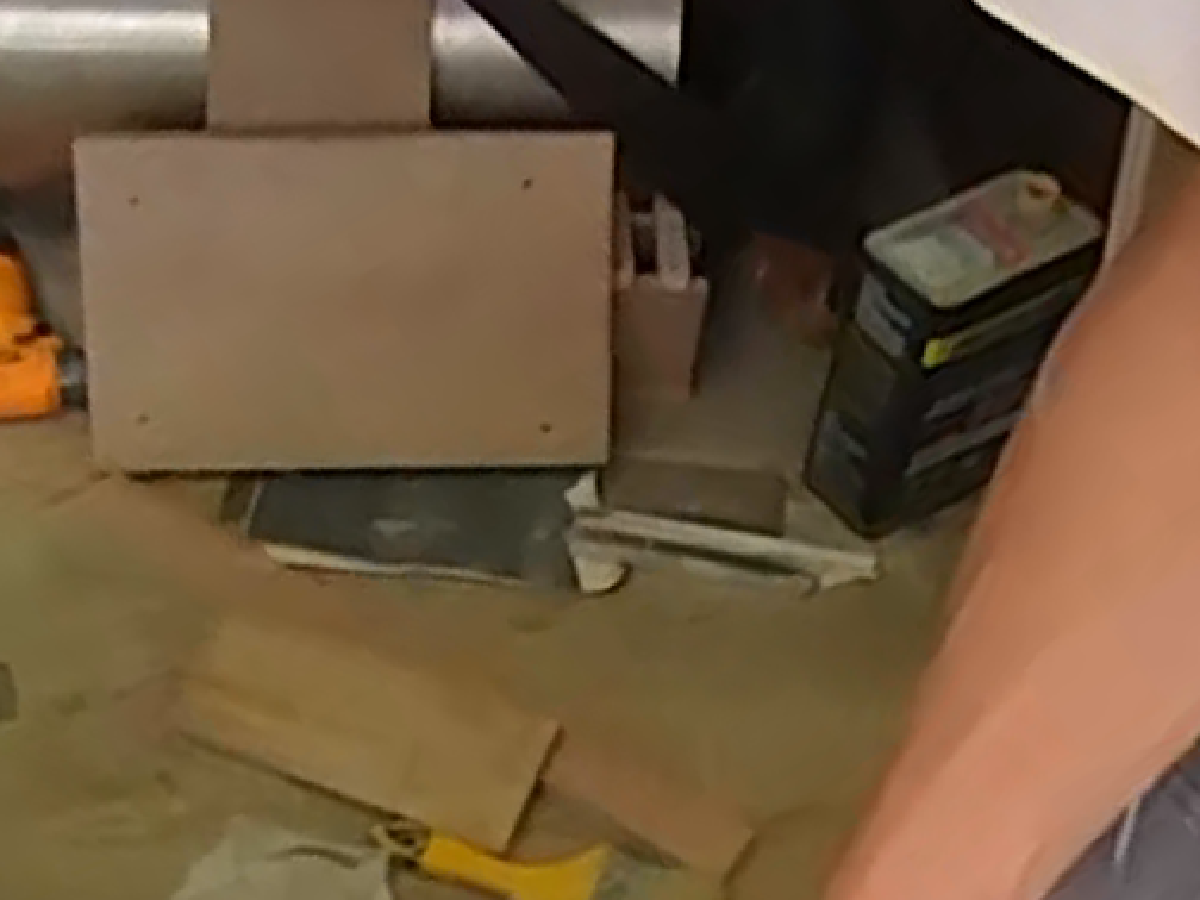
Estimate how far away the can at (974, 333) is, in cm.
134.7
